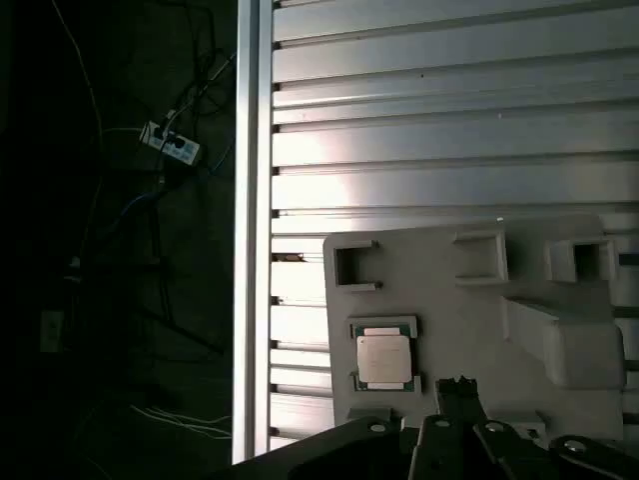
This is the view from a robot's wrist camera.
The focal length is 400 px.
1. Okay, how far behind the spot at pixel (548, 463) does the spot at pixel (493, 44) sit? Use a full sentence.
How much farther the spot at pixel (493, 44) is than the spot at pixel (548, 463) from the camera: 9.1 inches.
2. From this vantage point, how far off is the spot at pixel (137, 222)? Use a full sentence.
The z-distance from the camera to the spot at pixel (137, 222) is 53.5 inches.
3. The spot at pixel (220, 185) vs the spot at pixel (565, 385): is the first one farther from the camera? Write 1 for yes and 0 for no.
1
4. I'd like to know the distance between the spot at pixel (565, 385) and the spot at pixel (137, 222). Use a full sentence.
The segment joining the spot at pixel (565, 385) and the spot at pixel (137, 222) has a length of 55.1 inches.
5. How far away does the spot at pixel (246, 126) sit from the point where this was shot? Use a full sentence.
Looking through the camera, the spot at pixel (246, 126) is about 14.6 inches away.
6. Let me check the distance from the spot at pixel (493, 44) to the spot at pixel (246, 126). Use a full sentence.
Between the spot at pixel (493, 44) and the spot at pixel (246, 126), the distance is 8.8 inches.
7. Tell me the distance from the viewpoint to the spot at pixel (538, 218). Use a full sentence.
The estimated depth of the spot at pixel (538, 218) from the camera is 12.2 inches.
